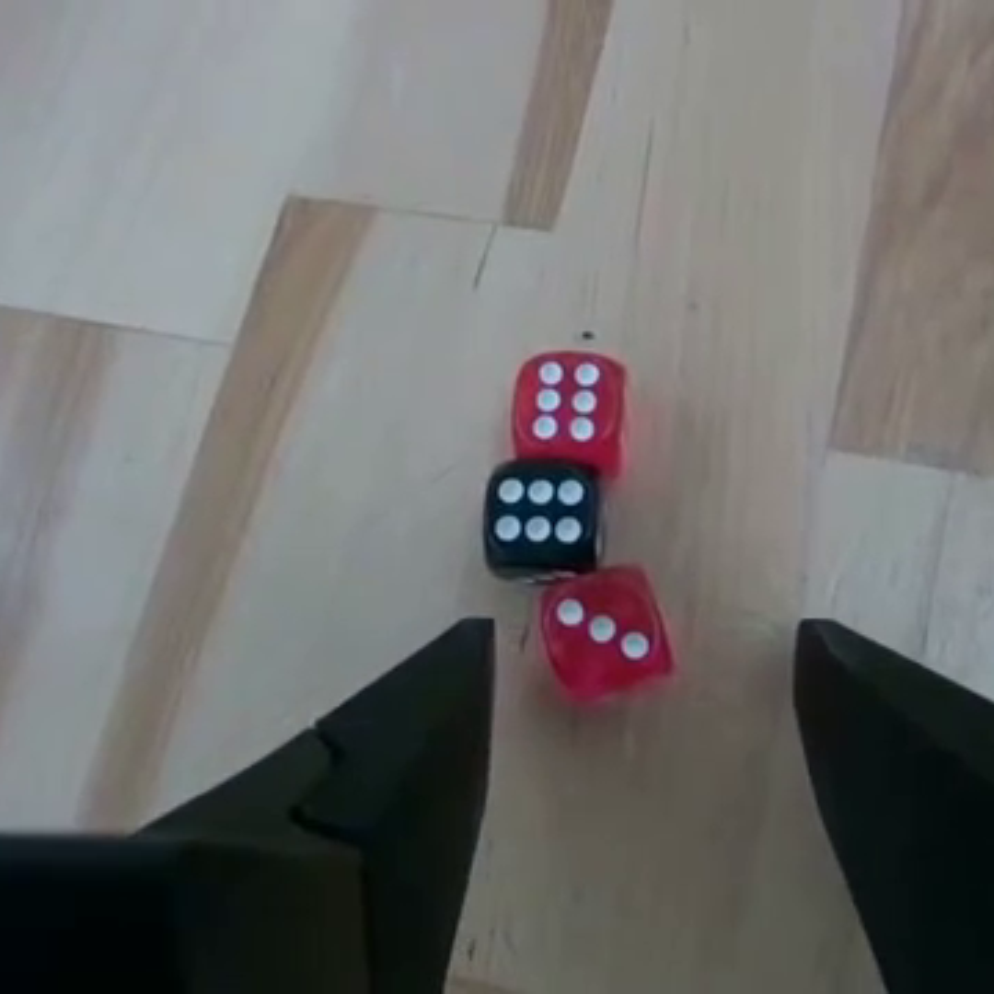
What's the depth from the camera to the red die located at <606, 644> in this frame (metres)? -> 0.105 m
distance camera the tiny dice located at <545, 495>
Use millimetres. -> 109 mm
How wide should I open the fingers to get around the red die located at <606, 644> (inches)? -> 0.5 in
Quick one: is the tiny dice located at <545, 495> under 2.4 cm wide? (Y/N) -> Y
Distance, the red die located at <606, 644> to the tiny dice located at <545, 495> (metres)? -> 0.019 m
